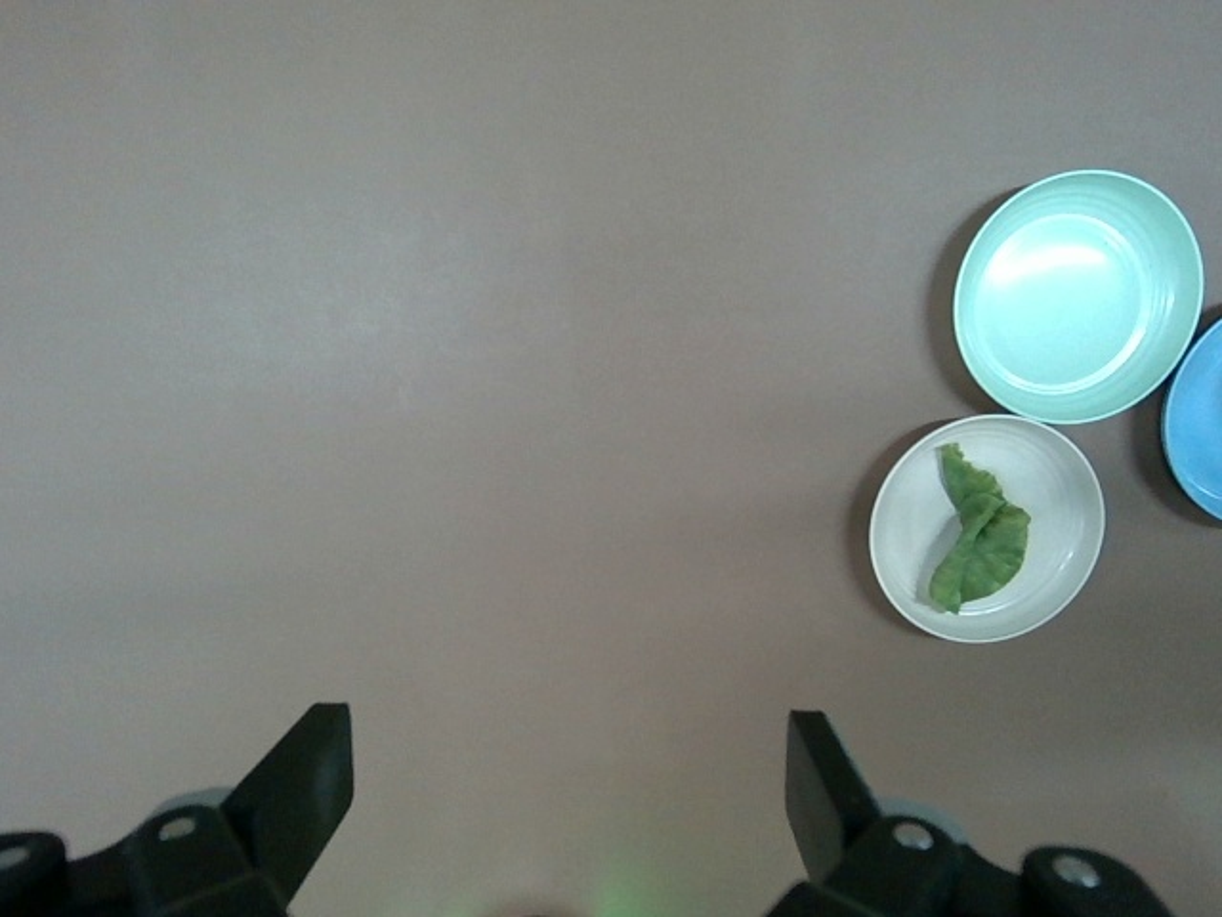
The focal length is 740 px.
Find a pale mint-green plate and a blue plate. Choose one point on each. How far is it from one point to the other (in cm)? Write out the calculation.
Pale mint-green plate: pixel (1079, 291), depth ~ 60.4 cm
Blue plate: pixel (1194, 400), depth ~ 61.7 cm
Offset across the image ~ 13.7 cm
Depth offset = 61.7 - 60.4 = 1.3 cm
Straight-line distance = sqrt(offset across the image**2 + depth offset**2) = sqrt(13.7**2 + 1.3**2) = 13.8 cm
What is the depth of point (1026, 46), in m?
0.577
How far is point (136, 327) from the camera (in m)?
0.610
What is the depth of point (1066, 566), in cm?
63.7
